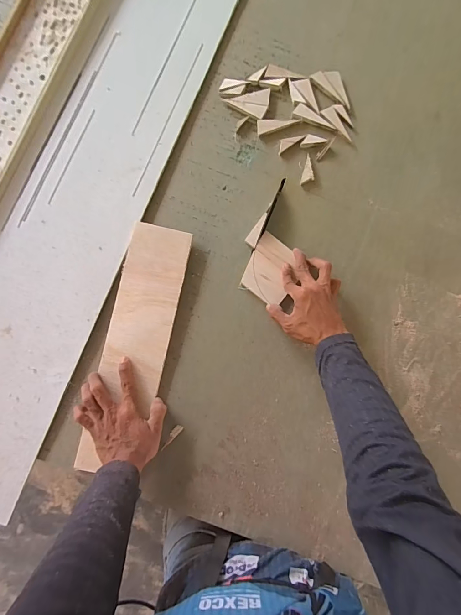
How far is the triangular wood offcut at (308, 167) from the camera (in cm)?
60.3
